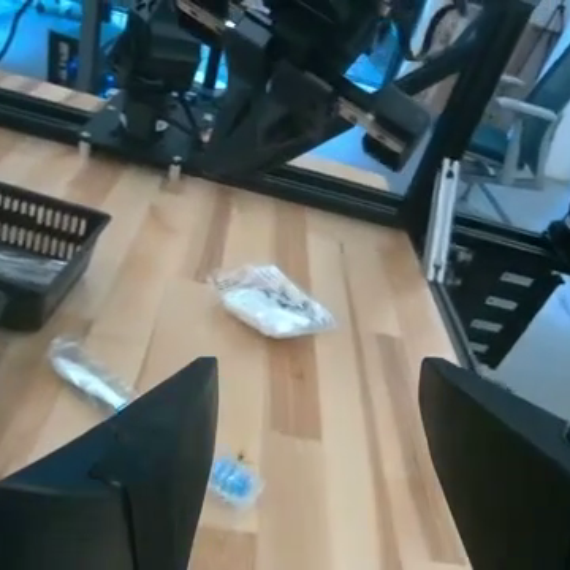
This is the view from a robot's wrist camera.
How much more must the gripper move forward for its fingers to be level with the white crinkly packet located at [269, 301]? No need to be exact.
13 inches
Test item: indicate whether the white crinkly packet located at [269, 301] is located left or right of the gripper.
left
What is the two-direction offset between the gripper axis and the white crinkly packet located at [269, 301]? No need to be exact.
1 inch left / 4 inches down
